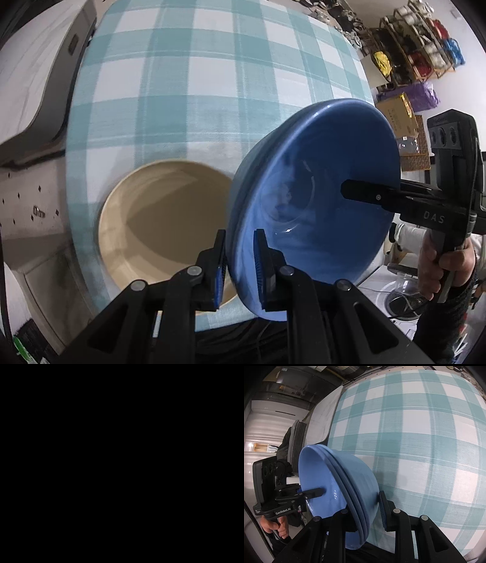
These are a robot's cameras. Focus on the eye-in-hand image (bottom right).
the tablecloth near x=425, y=441 distance to camera = 7.4 inches.
depth at the spot at pixel x=361, y=393 = 12.0 inches.
the spot at pixel x=381, y=456 camera range = 9.9 inches.
the spot at pixel x=389, y=429 depth estimate = 9.4 inches.
lens-to-spot at pixel x=306, y=472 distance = 5.9 inches.
the spot at pixel x=334, y=530 distance from lens = 2.1 inches.
measured depth of the spot at pixel x=336, y=423 = 14.8 inches.
the spot at pixel x=381, y=400 camera distance = 9.9 inches.
